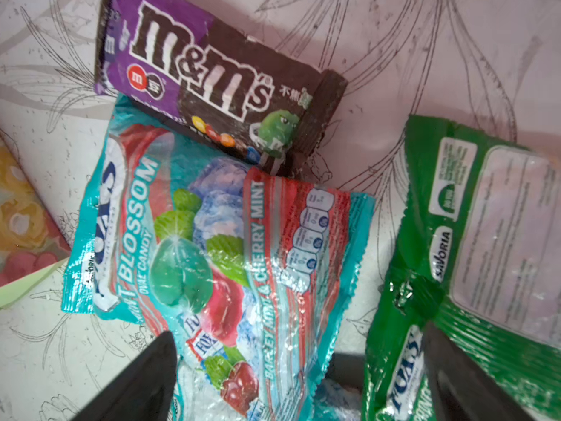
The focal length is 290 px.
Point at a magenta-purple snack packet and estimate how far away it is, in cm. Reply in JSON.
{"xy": [251, 98], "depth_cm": 12.5}
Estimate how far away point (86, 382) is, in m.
0.249
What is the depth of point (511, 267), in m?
0.099
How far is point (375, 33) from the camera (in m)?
0.124
